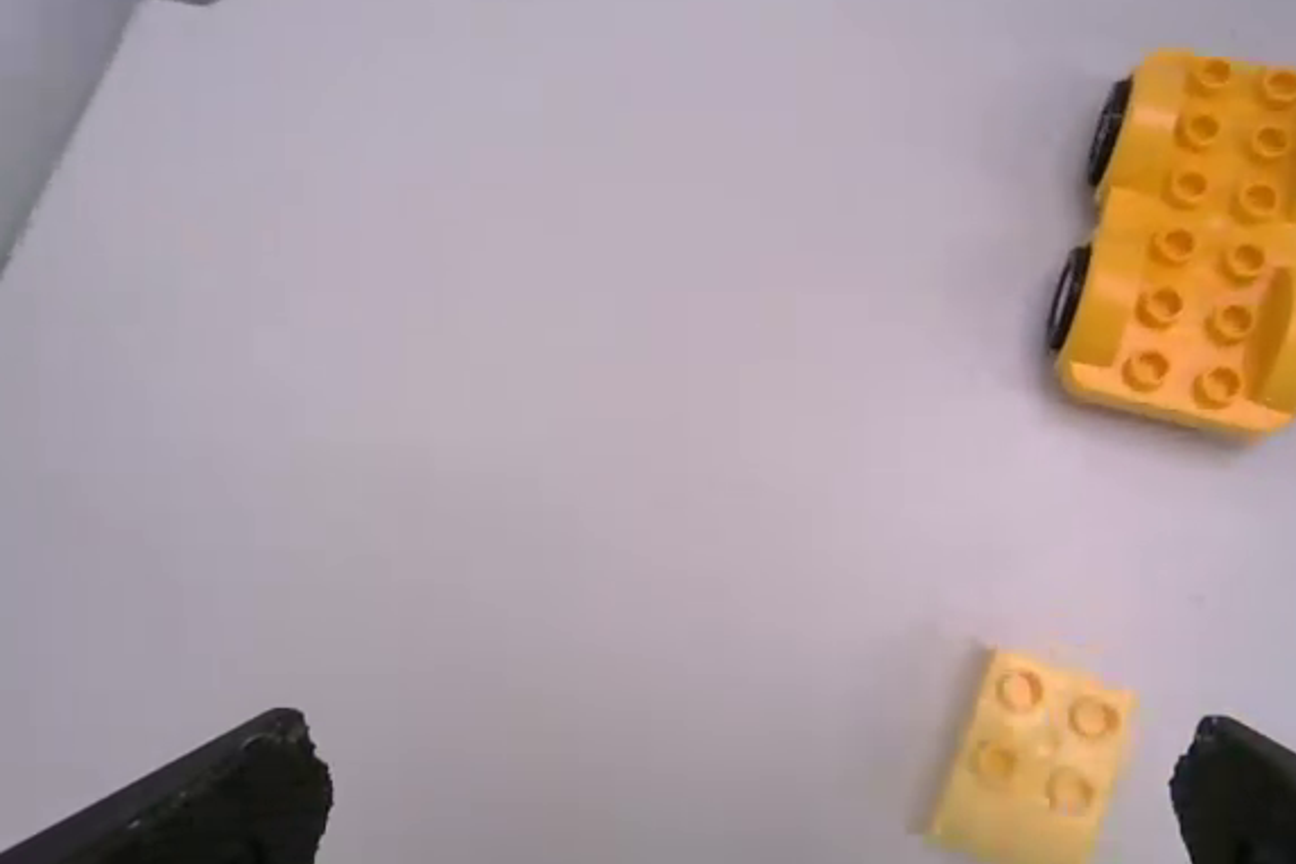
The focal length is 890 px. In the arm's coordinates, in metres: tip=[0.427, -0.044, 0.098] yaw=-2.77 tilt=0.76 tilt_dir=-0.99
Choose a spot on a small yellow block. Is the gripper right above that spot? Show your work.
Small yellow block: at (1043, 742)
Spot straight below the gripper: (851, 726)
Offset right in the picture ≈ 0.043 m
Offset up in the picture ≈ -0.004 m
Picture right, in the arm's axes = (cos(yaw), sin(yaw)) = (cos(-2.77), sin(-2.77)) = (-0.932, -0.363)
Picture up, in the arm's axes = (-sin(yaw), cos(yaw)) = (0.363, -0.932)
Move = offset right × picture right + offset up × picture up = 0.043 × (-0.932, -0.363) + (-0.004) × (0.363, -0.932) = (-0.042, -0.012) m
Target = tip + move = (0.427, -0.044) + (-0.042, -0.012) = (0.385, -0.056) m
Length of the move = √((-0.042)² + (-0.012)²) = 0.044 m
Lined up (within 0.02 m)? 0.044 ≥ 0.02, so no
